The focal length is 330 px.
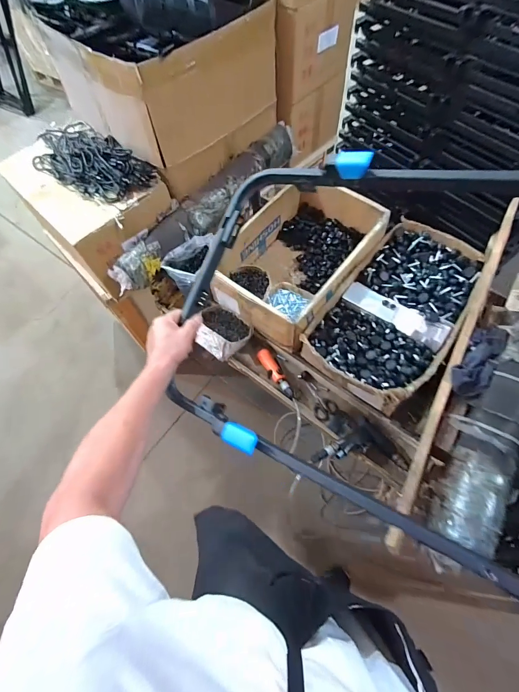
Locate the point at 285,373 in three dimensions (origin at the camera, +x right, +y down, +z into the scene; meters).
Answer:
(0.082, 0.087, 1.020)

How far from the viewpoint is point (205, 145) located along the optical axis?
1.065 m

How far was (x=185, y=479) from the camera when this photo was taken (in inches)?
53.91

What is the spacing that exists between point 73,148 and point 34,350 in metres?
1.408

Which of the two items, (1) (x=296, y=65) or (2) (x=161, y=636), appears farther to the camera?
(1) (x=296, y=65)

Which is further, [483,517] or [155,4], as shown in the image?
[155,4]

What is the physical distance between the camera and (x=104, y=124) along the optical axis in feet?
3.515

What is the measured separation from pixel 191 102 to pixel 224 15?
0.756 feet

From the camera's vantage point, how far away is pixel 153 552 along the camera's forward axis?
1.227m

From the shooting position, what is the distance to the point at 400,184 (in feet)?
5.374

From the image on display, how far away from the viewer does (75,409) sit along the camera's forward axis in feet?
5.306

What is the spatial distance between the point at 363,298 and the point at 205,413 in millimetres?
656

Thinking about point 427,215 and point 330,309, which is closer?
point 330,309

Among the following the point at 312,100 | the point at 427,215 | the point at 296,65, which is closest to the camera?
the point at 296,65

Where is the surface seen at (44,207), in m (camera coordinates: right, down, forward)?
(-0.638, -0.410, 0.968)

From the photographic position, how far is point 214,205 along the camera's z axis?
3.534ft

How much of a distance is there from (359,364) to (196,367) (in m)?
0.927

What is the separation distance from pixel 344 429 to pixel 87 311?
6.407 ft

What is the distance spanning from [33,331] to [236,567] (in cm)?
204.0

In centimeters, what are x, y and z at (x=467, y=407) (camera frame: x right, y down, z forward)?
(47.9, 14.1, 75.2)

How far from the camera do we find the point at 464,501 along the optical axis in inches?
25.56

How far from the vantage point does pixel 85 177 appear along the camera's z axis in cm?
102.5

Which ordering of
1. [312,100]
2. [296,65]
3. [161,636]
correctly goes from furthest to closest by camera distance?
1. [312,100]
2. [296,65]
3. [161,636]
